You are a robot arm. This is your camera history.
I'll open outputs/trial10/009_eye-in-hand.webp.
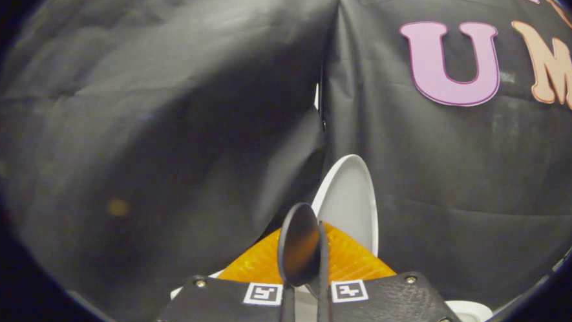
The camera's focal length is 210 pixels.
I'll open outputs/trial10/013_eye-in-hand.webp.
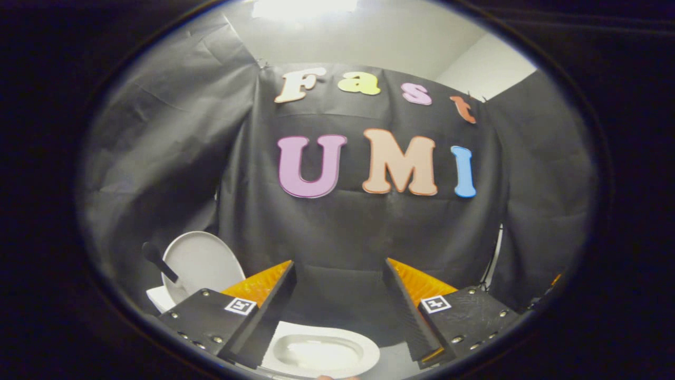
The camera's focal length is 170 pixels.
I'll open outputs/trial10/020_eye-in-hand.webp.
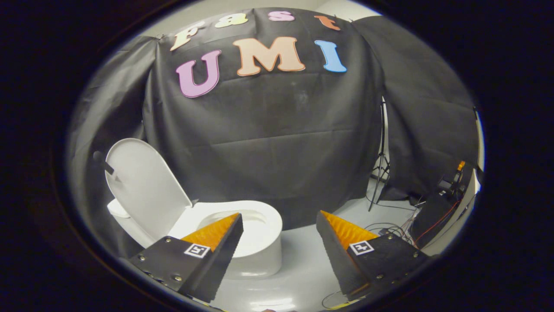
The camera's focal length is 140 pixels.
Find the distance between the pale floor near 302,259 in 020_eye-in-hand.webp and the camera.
It's about 23.1 inches away.
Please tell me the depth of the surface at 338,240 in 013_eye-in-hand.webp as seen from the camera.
It's about 27.2 inches away.
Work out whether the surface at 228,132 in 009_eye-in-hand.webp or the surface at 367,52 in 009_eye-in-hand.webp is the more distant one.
It would be the surface at 367,52 in 009_eye-in-hand.webp.
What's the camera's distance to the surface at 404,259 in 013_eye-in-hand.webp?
It's about 26.1 inches away.
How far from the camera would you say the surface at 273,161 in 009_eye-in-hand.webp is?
The depth is 18.6 inches.
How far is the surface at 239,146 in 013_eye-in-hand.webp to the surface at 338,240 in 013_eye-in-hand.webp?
About 27.3 inches.
